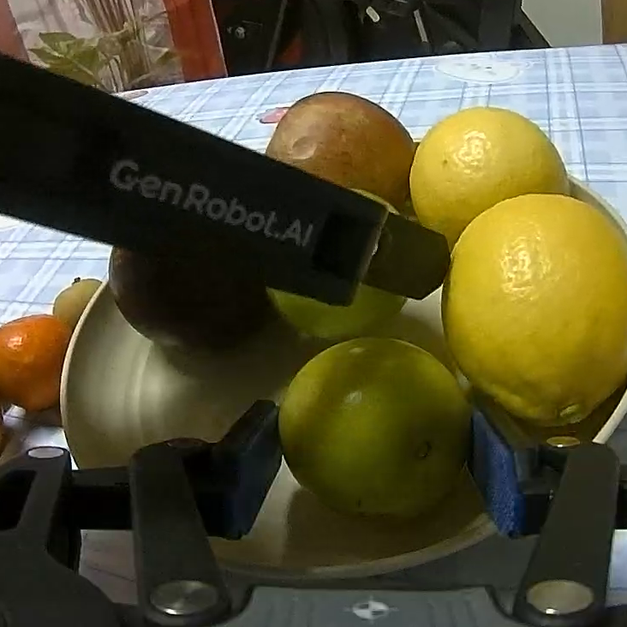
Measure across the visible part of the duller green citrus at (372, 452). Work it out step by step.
Actual span: about 3.9 cm
Opposite edges: (369, 518), (379, 337)
Apparent span = sqrt((379 - 369)^2 + (518 - 337)^2) = 181 px
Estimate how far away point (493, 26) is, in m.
0.958
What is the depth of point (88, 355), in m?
0.212
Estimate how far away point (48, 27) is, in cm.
94.7
